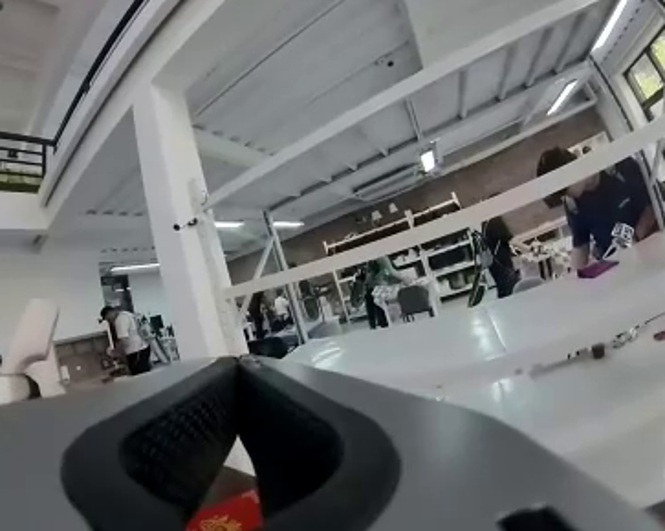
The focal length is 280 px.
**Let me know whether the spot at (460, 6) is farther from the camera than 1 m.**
Yes

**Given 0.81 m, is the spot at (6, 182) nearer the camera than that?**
No

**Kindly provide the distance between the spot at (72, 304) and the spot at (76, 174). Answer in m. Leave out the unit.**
2.75

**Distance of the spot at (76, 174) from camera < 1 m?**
No

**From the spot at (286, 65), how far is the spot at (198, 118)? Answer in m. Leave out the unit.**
0.85

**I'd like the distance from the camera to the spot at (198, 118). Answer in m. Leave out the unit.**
1.90

